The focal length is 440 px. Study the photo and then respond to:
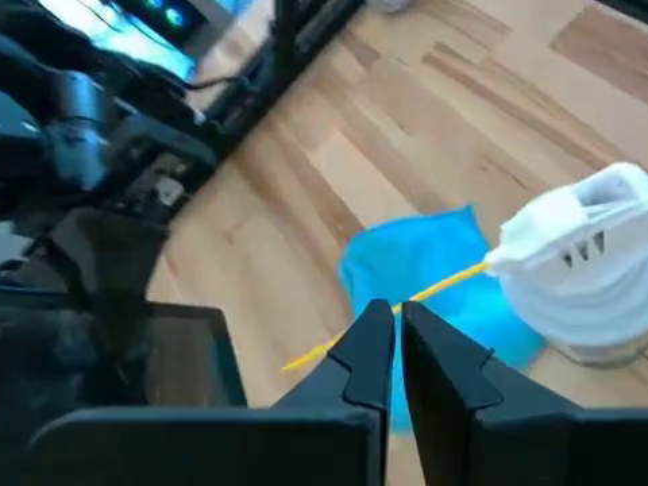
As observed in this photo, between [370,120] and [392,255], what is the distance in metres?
0.171

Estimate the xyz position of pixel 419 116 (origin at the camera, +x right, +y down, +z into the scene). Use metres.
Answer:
(0.092, -0.122, 0.418)

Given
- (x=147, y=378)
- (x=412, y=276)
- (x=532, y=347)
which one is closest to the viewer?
(x=147, y=378)

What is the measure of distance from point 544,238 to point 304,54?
0.460 meters

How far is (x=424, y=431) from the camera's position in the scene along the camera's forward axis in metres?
0.080

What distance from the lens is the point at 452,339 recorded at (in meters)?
0.079

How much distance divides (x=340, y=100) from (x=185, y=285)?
0.925 feet

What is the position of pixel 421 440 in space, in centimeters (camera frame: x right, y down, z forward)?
(1.9, 3.8, 8.2)

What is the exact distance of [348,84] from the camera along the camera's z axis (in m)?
0.479

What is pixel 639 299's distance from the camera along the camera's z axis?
0.464ft

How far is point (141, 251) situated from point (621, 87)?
366mm

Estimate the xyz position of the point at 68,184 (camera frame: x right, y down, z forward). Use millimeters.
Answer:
(-134, -31, 241)

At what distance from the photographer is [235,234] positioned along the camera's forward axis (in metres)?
0.513

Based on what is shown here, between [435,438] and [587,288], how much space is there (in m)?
0.094

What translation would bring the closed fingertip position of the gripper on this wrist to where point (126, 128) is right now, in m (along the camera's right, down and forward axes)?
(-0.116, -0.076, 0.116)

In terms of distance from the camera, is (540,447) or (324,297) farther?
(324,297)

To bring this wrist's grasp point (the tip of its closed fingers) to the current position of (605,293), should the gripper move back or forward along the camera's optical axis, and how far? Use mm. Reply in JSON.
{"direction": "forward", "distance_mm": 32}

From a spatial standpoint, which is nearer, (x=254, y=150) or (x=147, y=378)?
(x=147, y=378)

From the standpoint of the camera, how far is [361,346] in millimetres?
77

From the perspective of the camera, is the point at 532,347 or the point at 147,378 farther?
the point at 532,347

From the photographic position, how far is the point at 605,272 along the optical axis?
0.131 meters

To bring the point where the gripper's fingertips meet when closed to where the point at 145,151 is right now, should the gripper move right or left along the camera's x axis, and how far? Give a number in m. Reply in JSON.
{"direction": "left", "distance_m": 0.109}

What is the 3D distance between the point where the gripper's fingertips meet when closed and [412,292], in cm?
23.7

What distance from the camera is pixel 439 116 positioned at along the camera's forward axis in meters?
0.406

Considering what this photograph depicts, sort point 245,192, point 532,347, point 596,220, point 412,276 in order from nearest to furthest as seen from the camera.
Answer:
1. point 596,220
2. point 532,347
3. point 412,276
4. point 245,192

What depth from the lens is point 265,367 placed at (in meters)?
0.436

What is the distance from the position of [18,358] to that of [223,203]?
34.1 centimetres
